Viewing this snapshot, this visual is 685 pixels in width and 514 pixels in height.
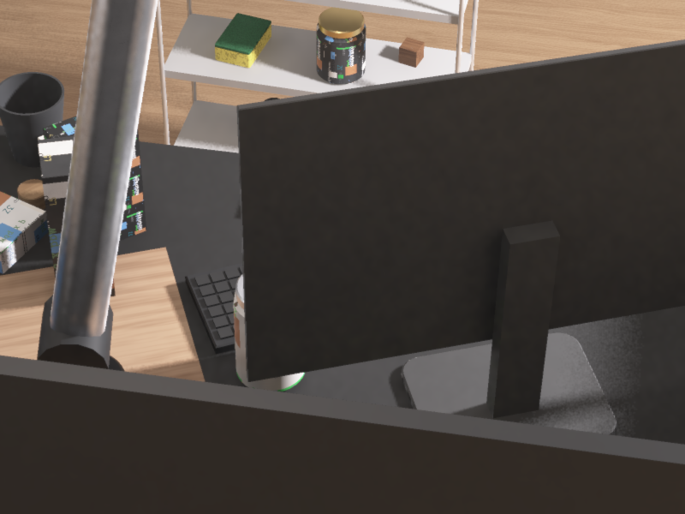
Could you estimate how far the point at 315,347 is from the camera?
78.35 inches

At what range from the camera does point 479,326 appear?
2033 mm

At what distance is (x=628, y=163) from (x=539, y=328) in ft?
0.717

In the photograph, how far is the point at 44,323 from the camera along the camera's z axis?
205.0 centimetres

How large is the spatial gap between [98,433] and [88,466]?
44mm

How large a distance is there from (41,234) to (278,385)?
0.406m

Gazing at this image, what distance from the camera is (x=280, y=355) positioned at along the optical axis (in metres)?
1.985

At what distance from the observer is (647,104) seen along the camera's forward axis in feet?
6.134

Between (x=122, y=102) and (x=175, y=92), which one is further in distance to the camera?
(x=175, y=92)

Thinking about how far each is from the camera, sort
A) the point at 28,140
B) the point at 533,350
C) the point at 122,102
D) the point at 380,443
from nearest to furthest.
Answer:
the point at 380,443 → the point at 122,102 → the point at 533,350 → the point at 28,140

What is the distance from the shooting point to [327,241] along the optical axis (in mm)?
1888

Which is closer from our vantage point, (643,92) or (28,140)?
(643,92)

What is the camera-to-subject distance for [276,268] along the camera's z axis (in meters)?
1.896

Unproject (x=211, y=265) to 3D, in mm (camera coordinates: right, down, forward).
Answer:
(-164, 11, 2298)

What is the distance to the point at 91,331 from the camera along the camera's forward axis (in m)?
2.016

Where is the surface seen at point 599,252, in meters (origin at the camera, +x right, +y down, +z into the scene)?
(0.279, -0.005, 2.000)

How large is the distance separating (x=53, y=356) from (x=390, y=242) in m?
0.401
